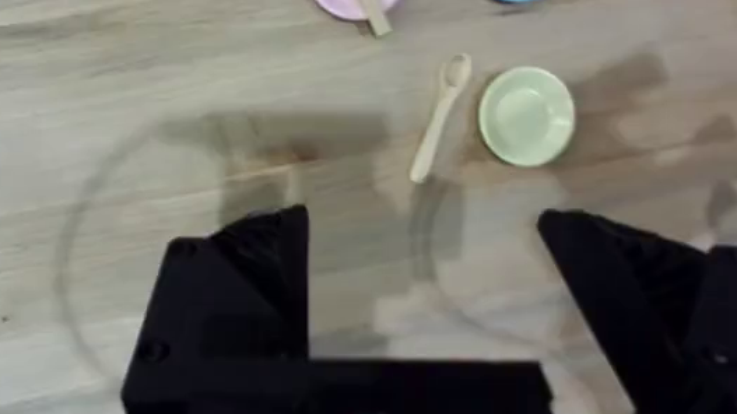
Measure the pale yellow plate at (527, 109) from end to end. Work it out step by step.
Actual span: about 7.8 cm
Endpoints: (527, 67), (527, 165)
Span in pixels = 165 - 67 = 98 px
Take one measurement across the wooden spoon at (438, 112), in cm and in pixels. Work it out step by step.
Actual span: about 10.8 cm
Endpoints: (410, 178), (464, 55)
Span in pixels = sqrt((464 - 410)^2 + (178 - 55)^2) = 134 px
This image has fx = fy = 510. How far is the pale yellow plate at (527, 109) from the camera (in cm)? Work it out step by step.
Depth = focal length * actual span / span in pixels = 510 * 7.8 / 98 = 40.6 cm
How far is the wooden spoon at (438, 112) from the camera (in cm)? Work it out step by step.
Depth = focal length * actual span / span in pixels = 510 * 10.8 / 134 = 41.1 cm
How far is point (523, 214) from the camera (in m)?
0.418
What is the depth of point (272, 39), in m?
0.392
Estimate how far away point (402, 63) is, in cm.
40.3
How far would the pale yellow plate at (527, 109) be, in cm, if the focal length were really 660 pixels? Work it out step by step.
Depth = focal length * actual span / span in pixels = 660 * 7.8 / 98 = 52.5 cm
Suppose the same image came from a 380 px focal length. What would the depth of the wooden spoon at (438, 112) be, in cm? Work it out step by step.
Depth = focal length * actual span / span in pixels = 380 * 10.8 / 134 = 30.6 cm
